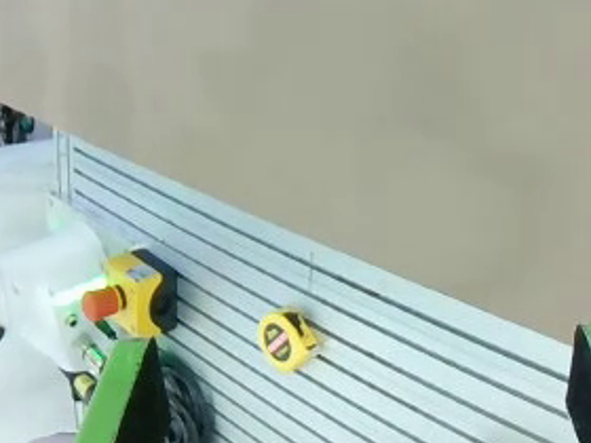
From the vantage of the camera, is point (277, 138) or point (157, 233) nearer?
point (277, 138)

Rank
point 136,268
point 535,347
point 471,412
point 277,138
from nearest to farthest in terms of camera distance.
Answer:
point 277,138 → point 535,347 → point 471,412 → point 136,268

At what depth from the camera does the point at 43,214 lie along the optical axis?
2161 millimetres

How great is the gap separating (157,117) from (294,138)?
15.9 cm

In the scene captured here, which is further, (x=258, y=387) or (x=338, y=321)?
(x=258, y=387)

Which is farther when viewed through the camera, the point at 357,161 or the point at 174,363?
the point at 174,363

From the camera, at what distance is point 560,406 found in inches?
21.44

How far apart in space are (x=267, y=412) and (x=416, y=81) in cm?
51.8

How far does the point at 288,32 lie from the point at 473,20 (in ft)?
0.451

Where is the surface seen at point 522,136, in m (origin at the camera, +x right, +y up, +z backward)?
(0.112, 0.041, -0.365)

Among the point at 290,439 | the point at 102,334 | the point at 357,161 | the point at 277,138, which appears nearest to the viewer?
the point at 357,161

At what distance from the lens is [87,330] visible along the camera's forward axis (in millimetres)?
971

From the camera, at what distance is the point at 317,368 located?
0.746 meters

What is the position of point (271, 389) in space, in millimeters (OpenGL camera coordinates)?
(-27, -180, -811)

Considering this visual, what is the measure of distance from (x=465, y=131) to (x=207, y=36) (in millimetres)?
221

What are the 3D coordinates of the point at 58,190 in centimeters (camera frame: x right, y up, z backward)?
(-34.5, 3.9, -107.8)

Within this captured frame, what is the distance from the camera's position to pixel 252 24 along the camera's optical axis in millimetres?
491

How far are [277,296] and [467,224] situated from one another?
0.385 meters

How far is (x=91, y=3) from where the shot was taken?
63.9 centimetres

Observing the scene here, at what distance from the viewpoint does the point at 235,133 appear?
20.80 inches

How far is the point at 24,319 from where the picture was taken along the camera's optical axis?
3.013 feet

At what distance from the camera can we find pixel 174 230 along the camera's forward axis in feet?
2.881

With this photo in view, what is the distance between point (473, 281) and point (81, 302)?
575 millimetres
